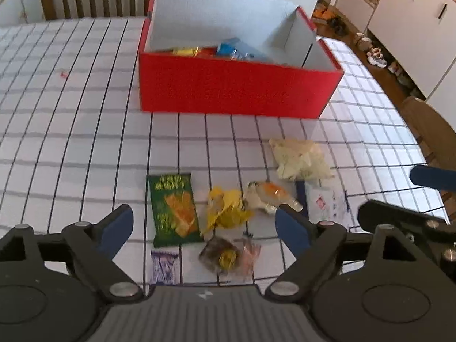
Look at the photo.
depth from camera for the crumpled yellow wrapper at (226, 206)
(in metres)
0.271 m.
Which has more distance from the camera: the red box at (233, 88) or the small purple sachet at (164, 266)?
The red box.
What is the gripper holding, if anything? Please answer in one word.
Nothing
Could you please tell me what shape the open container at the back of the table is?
The open container is rectangular.
How wide is the green packet at (174, 210) where the fingers would close on it? (in metres)
0.047 m.
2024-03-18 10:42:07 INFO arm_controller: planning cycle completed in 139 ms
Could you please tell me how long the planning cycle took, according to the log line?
The planning cycle took 139 ms.
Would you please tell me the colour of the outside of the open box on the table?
The outside of the box is red.
